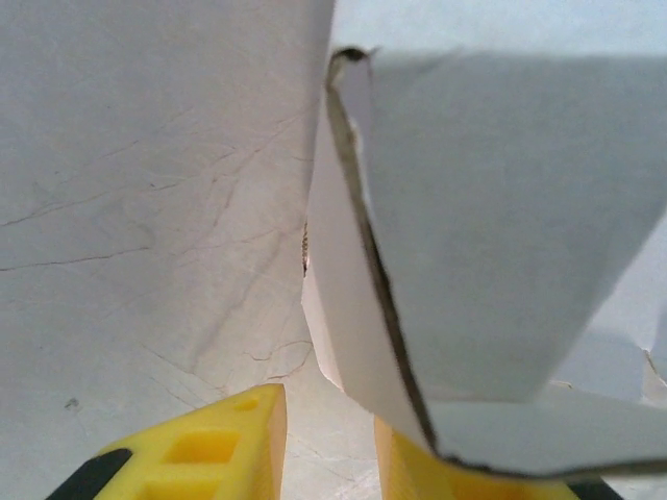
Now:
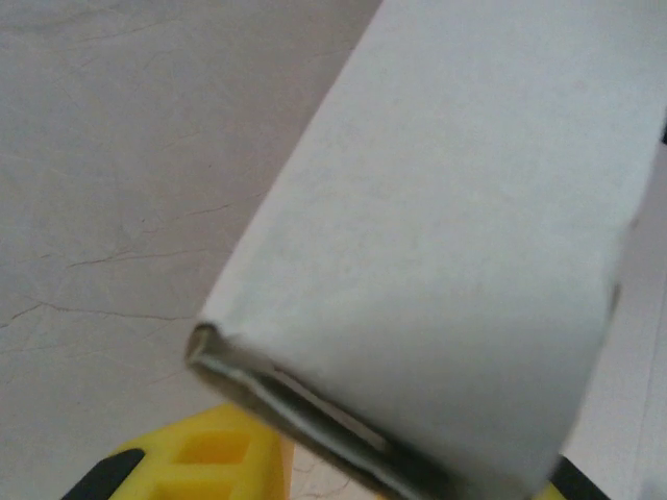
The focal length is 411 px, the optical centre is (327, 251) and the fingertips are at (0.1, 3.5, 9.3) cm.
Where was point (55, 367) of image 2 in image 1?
[10, 322]
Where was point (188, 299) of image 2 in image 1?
[120, 235]
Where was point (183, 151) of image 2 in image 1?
[78, 98]
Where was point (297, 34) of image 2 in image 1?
out of view
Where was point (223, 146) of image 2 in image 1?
[117, 85]
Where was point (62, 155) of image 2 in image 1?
out of view
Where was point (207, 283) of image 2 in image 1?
[137, 218]
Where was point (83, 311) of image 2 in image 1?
[21, 268]
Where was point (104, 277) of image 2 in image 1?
[33, 233]
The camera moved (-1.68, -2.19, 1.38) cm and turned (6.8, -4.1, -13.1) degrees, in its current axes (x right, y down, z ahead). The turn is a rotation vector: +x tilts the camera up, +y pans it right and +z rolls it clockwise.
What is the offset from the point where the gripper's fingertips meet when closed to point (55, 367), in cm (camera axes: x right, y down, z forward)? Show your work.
In image 1: (10, 322)
Lens distortion: small
Corrected for the turn = (10, 322) rotated by (-6.8, 4.1, 13.1) degrees = (37, 299)
Disparity in y = 299 - 367 = -68 px
Pixels from centre = 299 - 251 = 48 px
Depth = (focal length * move down - pixels from centre * move ahead) / disparity = (411 * (-2.19) - 48 * 1.38) / (-68) = (-900.09 - 66.24) / (-68) = -966.33 / (-68) = 14.2 cm
Right of the camera = (x - centre x) * depth / focal length = (55 - 327) * 14.2 / 411 = -9.4 cm
Down from the camera = (y - centre y) * depth / focal length = (367 - 251) * 14.2 / 411 = 4.0 cm
Offset = (right, down, depth) - fingertips = (-9.4, 4.0, 14.2) - (0.1, 3.5, 9.3) = (-9.5, 0.5, 4.9) cm
If I closed now, would that point be between the fingertips? no
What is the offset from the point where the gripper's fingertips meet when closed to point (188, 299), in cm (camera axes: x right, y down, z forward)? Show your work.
In image 1: (120, 235)
Lens distortion: small
Corrected for the turn = (120, 235) rotated by (-6.8, 4.1, 13.1) degrees = (159, 242)
Disparity in y = 242 - 299 = -57 px
Pixels from centre = 242 - 251 = -9 px
Depth = (focal length * move down - pixels from centre * move ahead) / disparity = (411 * (-2.19) - (-9) * 1.38) / (-57) = (-900.09 - (-12.42)) / (-57) = -887.67 / (-57) = 15.6 cm
Right of the camera = (x - centre x) * depth / focal length = (188 - 327) * 15.6 / 411 = -5.3 cm
Down from the camera = (y - centre y) * depth / focal length = (299 - 251) * 15.6 / 411 = 1.8 cm
Offset = (right, down, depth) - fingertips = (-5.3, 1.8, 15.6) - (0.1, 3.5, 9.3) = (-5.4, -1.7, 6.3) cm
If I closed now, would that point be between the fingertips? no
